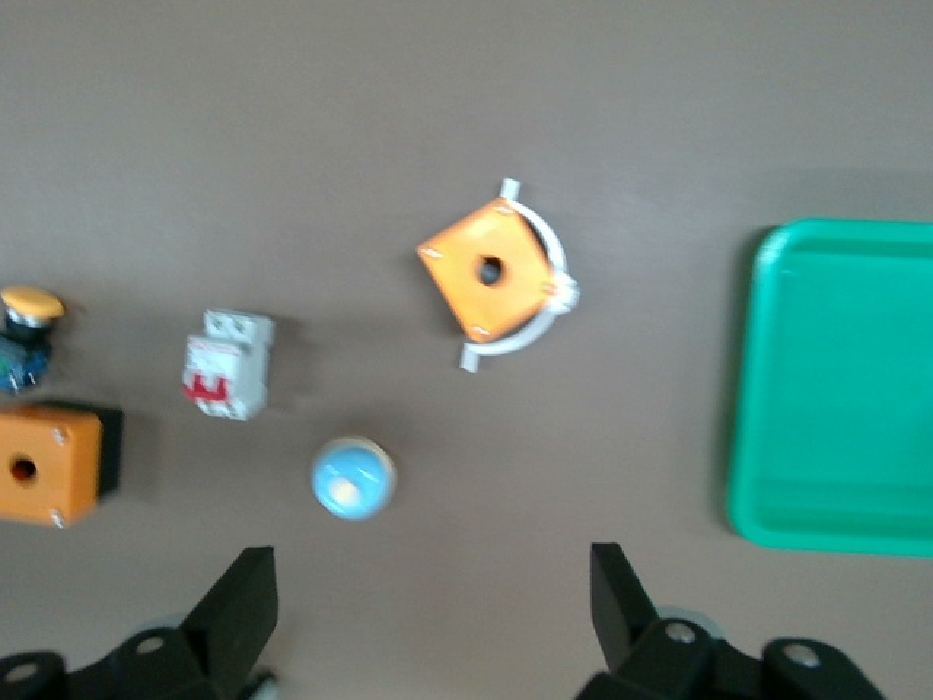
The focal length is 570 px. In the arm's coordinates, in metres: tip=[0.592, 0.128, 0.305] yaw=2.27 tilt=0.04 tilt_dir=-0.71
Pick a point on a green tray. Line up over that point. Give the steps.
Green tray: pixel (834, 426)
Going straight down, the gripper lands at: (467, 379)
Error right in the picture ≈ 0.305 m
Error up in the picture ≈ -0.044 m
Picture right, in the arm's axes = (cos(yaw), sin(yaw)) = (cos(2.27), sin(2.27)) = (-0.644, 0.765)
Picture up, in the arm's axes = (-sin(yaw), cos(yaw)) = (-0.765, -0.644)
Move = error right * picture right + error up * picture up = 0.305 * (-0.644, 0.765) + (-0.044) * (-0.765, -0.644) = (-0.163, 0.262) m
Target = tip + move = (0.592, 0.128) + (-0.163, 0.262) = (0.429, 0.390) m
Distance to move = sqrt((-0.163)^2 + 0.262^2) = 0.309 m
Already lined up (within 0.02 m)? 0.309 >= 0.02, so no
